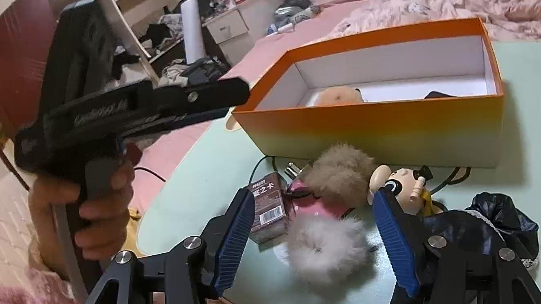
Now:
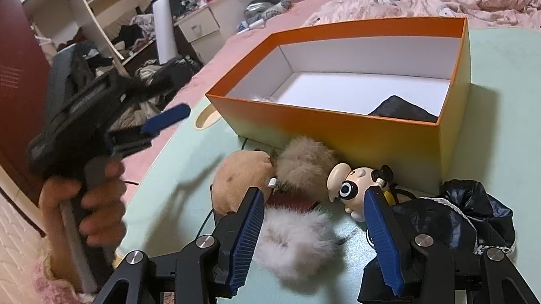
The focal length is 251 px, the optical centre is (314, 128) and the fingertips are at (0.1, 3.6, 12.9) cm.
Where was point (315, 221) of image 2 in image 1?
[351, 228]
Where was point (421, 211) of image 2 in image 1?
[455, 222]
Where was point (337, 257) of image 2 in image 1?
[369, 264]
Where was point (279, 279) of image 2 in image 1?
[310, 283]
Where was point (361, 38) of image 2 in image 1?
[394, 45]
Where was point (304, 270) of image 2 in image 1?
[337, 275]
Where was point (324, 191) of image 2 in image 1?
[362, 196]
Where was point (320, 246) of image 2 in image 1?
[353, 252]
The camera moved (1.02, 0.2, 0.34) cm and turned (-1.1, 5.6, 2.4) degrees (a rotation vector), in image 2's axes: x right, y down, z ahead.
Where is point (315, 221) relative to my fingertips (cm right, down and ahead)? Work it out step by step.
In image 1: (351, 228)
Lens distortion: too large to triangulate
Estimated depth ≈ 14.6 cm
Right of the camera ≈ 0.1 cm
Down from the camera ≈ 5.7 cm
Offset = (right, down, depth) - fingertips = (0.1, 5.7, 14.6) - (0.1, 3.6, 12.9) = (0.0, 2.1, 1.7) cm
Between the fingers? no
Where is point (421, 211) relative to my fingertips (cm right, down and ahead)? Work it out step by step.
In image 1: (455, 222)
Lens distortion: too large to triangulate
Estimated depth ≈ 11.1 cm
Right of the camera ≈ 5.3 cm
Down from the camera ≈ 4.1 cm
Offset = (right, down, depth) - fingertips = (5.3, 4.1, 11.1) - (0.1, 3.6, 12.9) = (5.2, 0.5, -1.8) cm
Between the fingers? no
